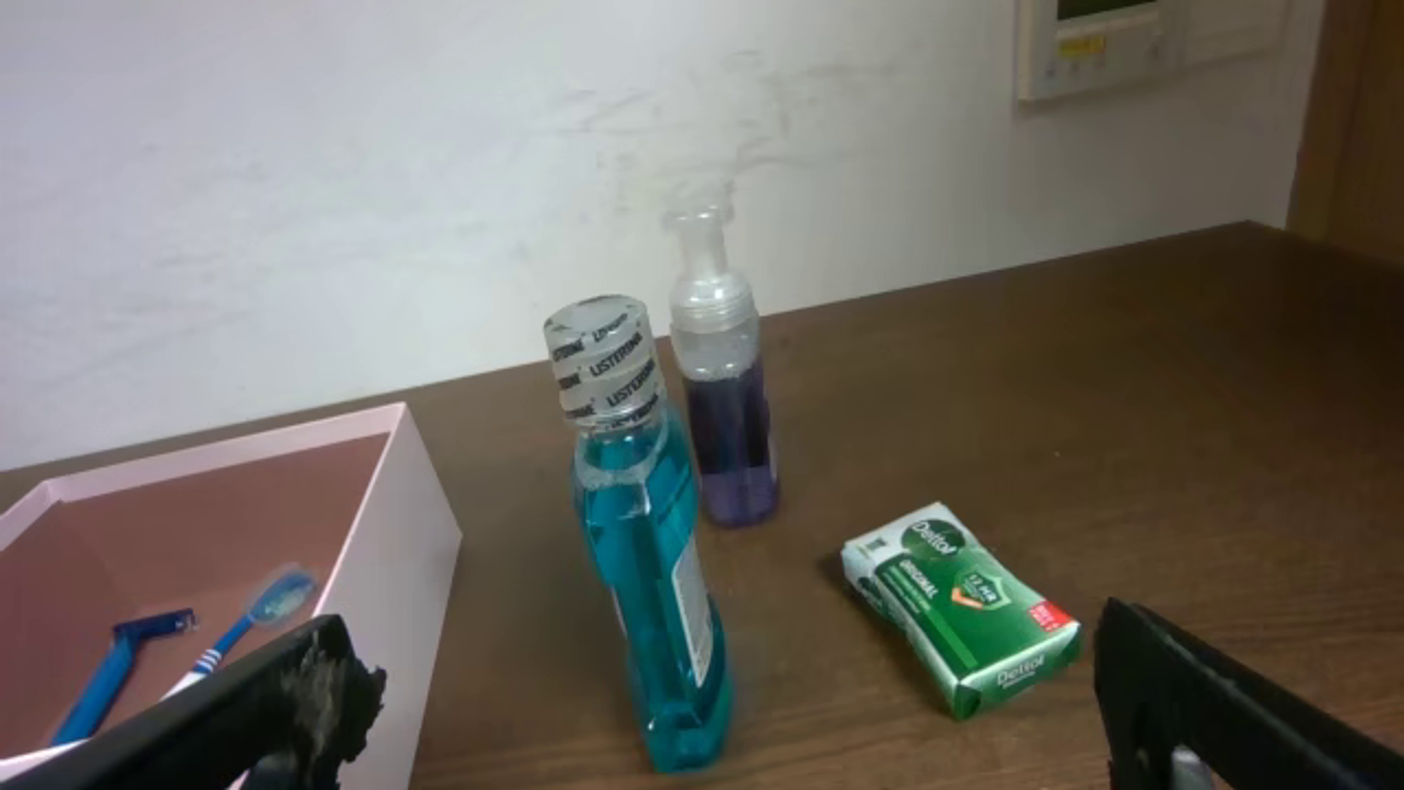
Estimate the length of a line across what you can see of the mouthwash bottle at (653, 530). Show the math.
True size ≈ 3.4 cm
Endpoints: (589, 543), (695, 523)
Apparent size = sqrt((695 - 589)^2 + (543 - 523)^2) = 108 px
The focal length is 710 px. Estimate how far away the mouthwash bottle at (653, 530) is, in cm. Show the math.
Distance = focal length * true size / apparent size = 710 * 3.4 / 108 = 22.4 cm
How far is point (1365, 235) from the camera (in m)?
0.55
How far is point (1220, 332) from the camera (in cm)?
48.2
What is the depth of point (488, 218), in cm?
57.2
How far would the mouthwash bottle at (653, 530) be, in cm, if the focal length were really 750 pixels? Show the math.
Distance = focal length * true size / apparent size = 750 * 3.4 / 108 = 23.6 cm
